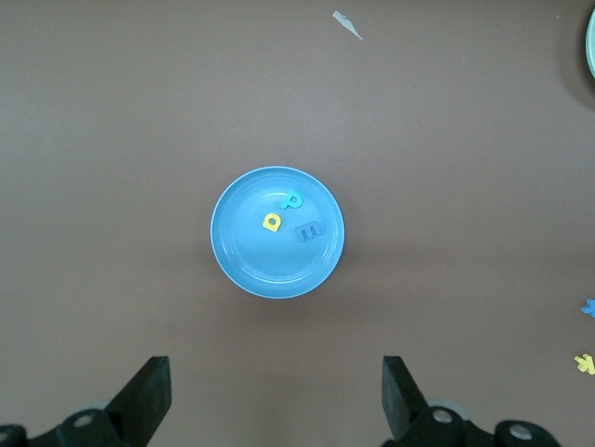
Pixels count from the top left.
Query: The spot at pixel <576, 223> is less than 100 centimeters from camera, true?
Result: yes
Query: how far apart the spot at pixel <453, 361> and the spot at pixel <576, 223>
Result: 28.6 centimeters
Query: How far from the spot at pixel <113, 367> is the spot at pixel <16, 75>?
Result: 47.4 centimeters
